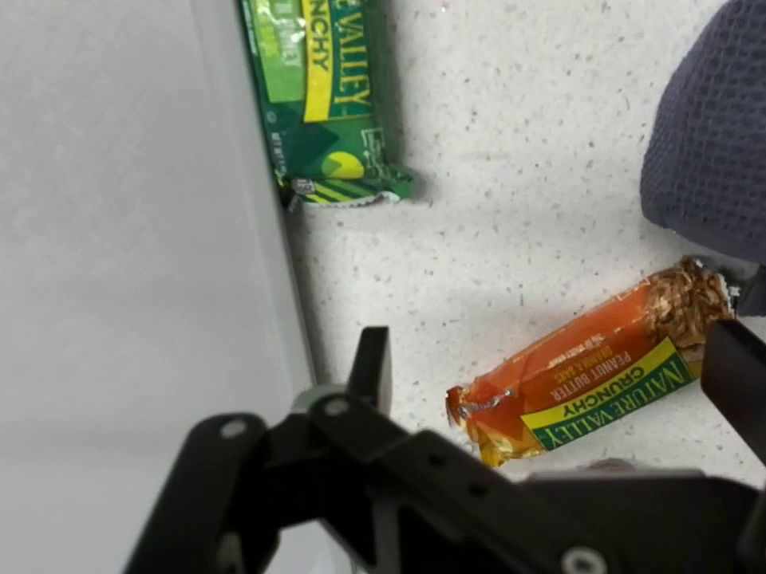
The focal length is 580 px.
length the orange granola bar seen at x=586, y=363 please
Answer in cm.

about 11.8 centimeters

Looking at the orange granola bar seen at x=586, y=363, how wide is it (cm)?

about 4.3 centimeters

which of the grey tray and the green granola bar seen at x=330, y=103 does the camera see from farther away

the grey tray

